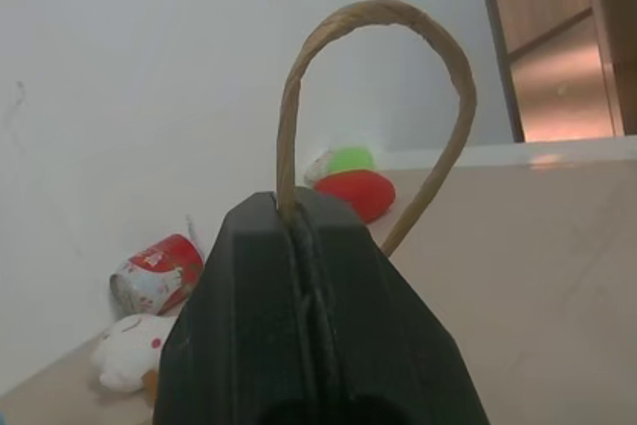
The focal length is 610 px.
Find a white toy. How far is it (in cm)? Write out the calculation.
Pixel: (129, 350)
Edges: (114, 390), (141, 315)
Size in the image = sqrt((141 - 114)^2 + (390 - 315)^2) = 80 px
Actual size: about 6.4 cm
Distance = focal length * actual size / size in the image = 610 * 6.4 / 80 = 48.8 cm
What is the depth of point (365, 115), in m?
0.898
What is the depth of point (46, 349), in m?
0.578
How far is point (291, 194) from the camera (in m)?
0.087
